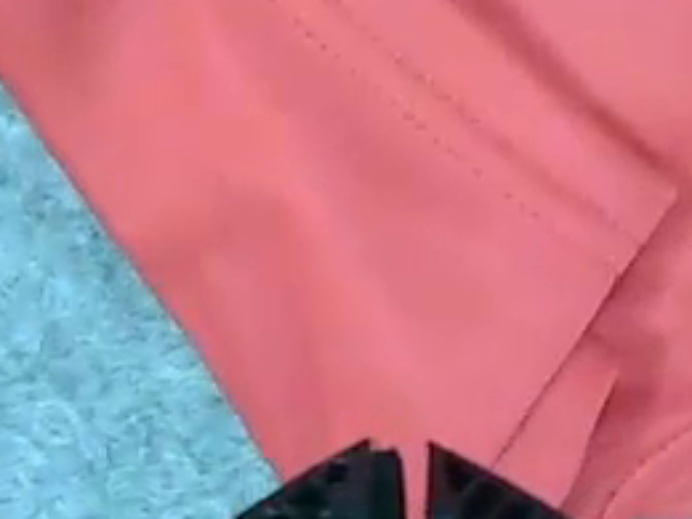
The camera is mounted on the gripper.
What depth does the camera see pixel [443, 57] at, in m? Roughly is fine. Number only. 0.20
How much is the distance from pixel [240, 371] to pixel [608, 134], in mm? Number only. 80
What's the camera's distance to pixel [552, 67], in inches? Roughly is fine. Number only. 8
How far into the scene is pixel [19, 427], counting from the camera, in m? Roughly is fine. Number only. 0.24
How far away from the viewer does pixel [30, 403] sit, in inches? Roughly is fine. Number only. 9
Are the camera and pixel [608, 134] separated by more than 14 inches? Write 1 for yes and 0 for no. 0
